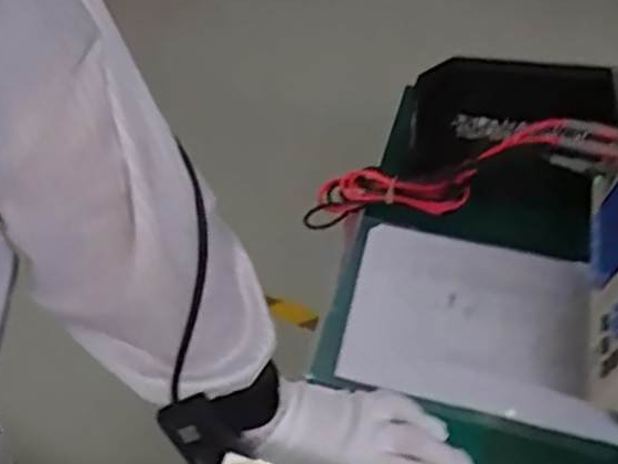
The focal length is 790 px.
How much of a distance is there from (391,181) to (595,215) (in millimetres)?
165

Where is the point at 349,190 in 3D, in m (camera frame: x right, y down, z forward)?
(0.035, -0.036, 0.699)

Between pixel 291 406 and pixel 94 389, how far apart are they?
933 millimetres

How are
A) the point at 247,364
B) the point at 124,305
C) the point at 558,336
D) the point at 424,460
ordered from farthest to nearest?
the point at 558,336, the point at 424,460, the point at 247,364, the point at 124,305

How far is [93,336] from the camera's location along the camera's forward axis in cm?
46.3

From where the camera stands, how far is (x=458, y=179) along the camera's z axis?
2.195 feet

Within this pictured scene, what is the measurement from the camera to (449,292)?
664 millimetres

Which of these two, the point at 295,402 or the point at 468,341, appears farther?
the point at 468,341

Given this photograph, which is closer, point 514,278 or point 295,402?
point 295,402

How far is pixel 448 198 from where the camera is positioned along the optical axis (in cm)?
68.4

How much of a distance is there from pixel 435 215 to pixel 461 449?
205mm

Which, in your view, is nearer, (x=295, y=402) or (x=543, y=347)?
(x=295, y=402)

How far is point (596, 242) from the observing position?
627mm

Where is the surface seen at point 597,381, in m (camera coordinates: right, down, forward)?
(0.196, 0.102, 0.557)

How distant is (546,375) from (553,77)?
0.888 ft

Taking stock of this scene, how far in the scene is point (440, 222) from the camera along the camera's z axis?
693mm

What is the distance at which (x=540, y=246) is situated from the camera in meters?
0.670

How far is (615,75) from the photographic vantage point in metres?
0.717

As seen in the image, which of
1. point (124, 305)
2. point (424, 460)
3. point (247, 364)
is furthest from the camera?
point (424, 460)

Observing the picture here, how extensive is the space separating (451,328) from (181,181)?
0.324 m

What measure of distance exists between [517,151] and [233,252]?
0.260 m

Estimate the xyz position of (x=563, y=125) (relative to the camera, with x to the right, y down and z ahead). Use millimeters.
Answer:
(194, -82, 623)

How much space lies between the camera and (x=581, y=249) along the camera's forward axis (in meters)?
0.654
